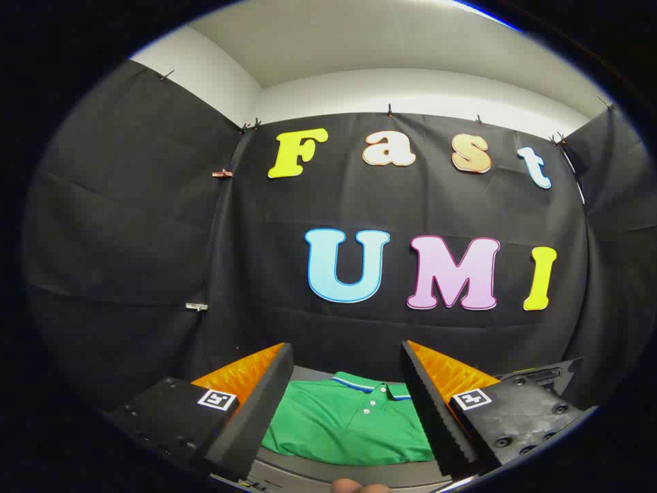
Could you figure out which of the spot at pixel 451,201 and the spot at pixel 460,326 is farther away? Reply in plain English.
Seen from the camera, of the spot at pixel 451,201 and the spot at pixel 460,326 the further one is the spot at pixel 451,201.
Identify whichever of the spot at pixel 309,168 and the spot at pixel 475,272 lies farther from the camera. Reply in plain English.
Between the spot at pixel 309,168 and the spot at pixel 475,272, the greater distance from the camera belongs to the spot at pixel 309,168.
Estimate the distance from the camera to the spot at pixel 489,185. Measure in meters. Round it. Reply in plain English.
The estimated depth of the spot at pixel 489,185 from the camera is 0.82 m.
